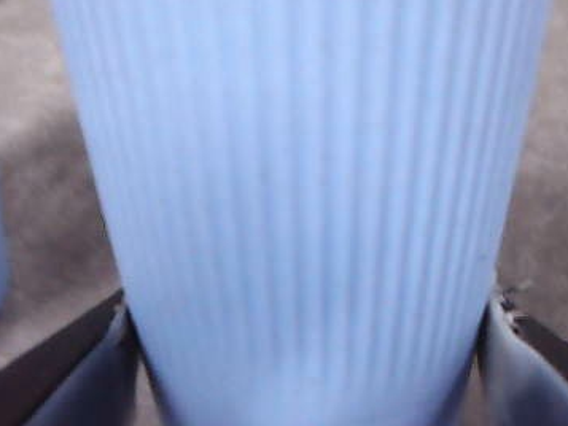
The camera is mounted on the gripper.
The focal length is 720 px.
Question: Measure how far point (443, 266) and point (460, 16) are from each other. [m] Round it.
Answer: 0.03

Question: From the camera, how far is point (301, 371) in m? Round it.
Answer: 0.10

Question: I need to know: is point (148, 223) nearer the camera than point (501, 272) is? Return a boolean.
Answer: True

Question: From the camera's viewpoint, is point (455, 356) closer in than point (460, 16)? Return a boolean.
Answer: False

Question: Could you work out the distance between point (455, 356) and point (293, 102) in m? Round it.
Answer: 0.06

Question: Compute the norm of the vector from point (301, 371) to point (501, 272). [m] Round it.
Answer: 0.12

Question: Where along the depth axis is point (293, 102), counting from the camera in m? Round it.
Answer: 0.08

